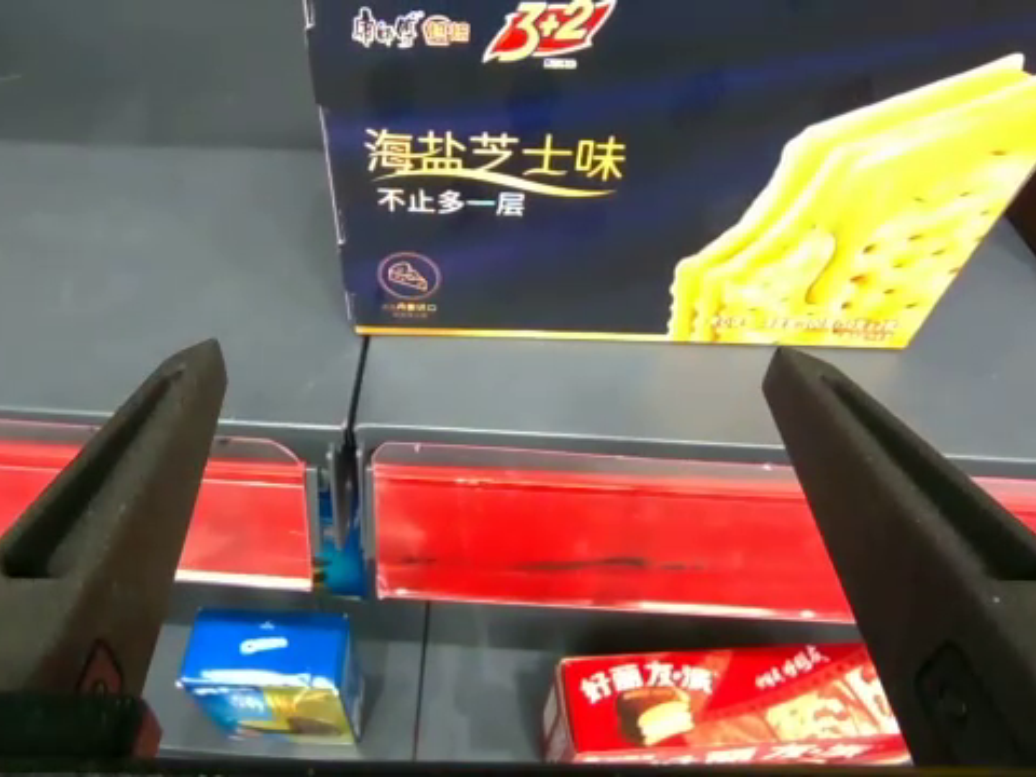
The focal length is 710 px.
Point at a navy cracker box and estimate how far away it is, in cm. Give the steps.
Position in the image: (685, 171)
Opposite edges: (331, 173), (1028, 173)
Size in pixels = 1028 − 331 = 697 px
Real size ≈ 16.2 cm
Depth = focal length × real size ÷ size in pixels = 710 × 16.2 ÷ 697 = 16.5 cm
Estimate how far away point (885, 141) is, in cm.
15.6
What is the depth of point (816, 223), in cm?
17.3
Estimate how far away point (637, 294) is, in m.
0.193
